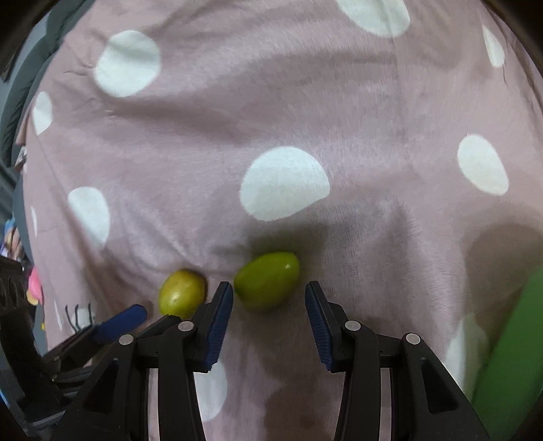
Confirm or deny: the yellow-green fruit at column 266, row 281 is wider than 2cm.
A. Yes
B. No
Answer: A
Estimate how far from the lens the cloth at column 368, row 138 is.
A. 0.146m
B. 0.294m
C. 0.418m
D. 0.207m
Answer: A
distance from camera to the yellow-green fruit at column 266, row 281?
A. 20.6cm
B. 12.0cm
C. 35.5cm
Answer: B
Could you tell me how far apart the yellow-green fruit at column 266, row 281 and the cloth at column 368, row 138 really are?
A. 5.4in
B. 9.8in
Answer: A
